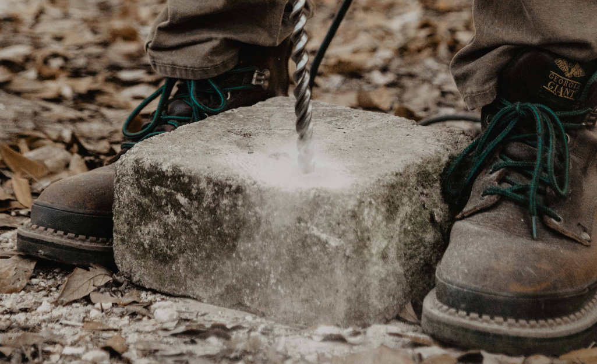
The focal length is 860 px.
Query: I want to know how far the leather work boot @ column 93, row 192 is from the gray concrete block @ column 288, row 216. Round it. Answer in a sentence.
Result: I'd say 19 centimeters.
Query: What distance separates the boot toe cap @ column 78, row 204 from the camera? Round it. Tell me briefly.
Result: Close to 69 centimeters.
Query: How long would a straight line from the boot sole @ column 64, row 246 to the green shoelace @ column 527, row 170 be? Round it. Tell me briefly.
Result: 36 centimeters
